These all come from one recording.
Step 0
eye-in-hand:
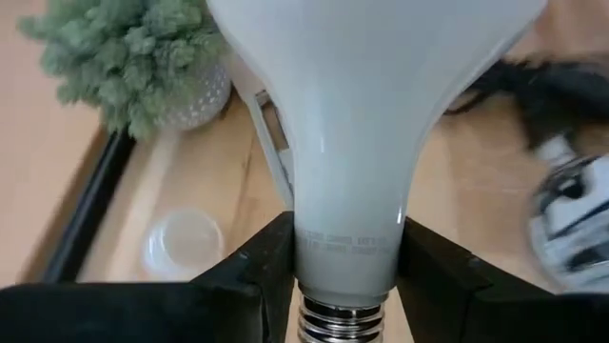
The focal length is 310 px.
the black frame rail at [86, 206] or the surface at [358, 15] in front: The surface at [358, 15]
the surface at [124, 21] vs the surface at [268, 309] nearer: The surface at [268, 309]
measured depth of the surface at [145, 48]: 21.6 cm
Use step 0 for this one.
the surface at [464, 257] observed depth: 7.1 cm
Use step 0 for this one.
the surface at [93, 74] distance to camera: 21.8 cm
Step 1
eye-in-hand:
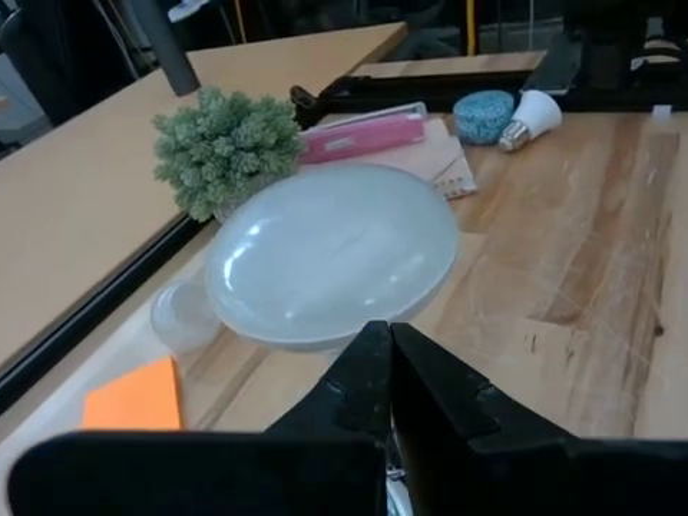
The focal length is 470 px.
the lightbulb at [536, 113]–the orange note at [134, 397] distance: 44.8 cm
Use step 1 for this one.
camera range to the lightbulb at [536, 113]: 46.6 cm
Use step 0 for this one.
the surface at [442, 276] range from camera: 7.1 cm
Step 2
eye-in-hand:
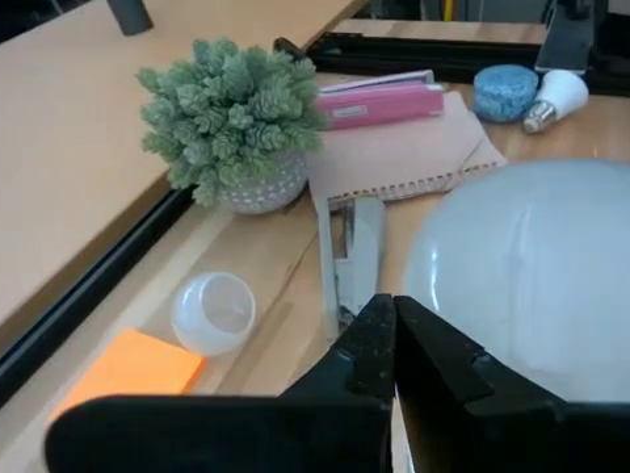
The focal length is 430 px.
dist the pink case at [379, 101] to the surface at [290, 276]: 21.4 cm
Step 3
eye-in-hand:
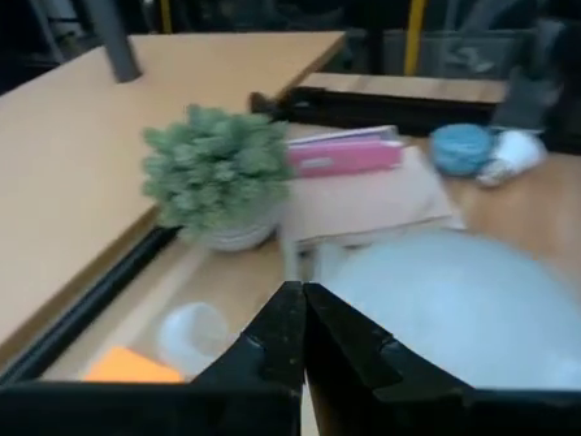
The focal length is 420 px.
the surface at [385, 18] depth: 222.7 cm
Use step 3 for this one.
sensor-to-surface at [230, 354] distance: 6.6 cm
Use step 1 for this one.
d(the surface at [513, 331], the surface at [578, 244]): 10.0 cm
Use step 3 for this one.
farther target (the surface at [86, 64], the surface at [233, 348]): The surface at [86, 64]
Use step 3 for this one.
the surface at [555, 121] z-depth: 49.0 cm
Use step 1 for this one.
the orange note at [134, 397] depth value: 34.8 cm
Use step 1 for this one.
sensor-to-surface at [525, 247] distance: 37.3 cm
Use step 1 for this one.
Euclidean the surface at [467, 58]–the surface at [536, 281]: 49.2 cm
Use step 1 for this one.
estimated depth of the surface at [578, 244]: 36.0 cm
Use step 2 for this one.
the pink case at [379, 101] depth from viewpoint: 43.6 cm
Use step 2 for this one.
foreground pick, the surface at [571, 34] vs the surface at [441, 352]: The surface at [441, 352]
